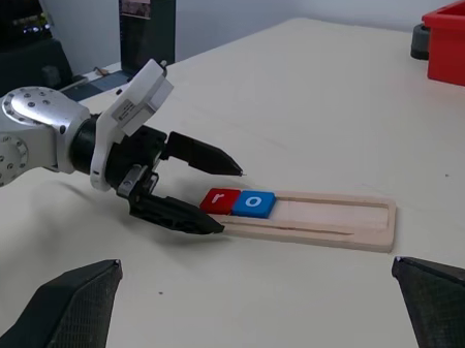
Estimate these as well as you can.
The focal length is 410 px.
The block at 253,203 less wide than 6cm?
Yes
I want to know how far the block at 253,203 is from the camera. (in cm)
36.0
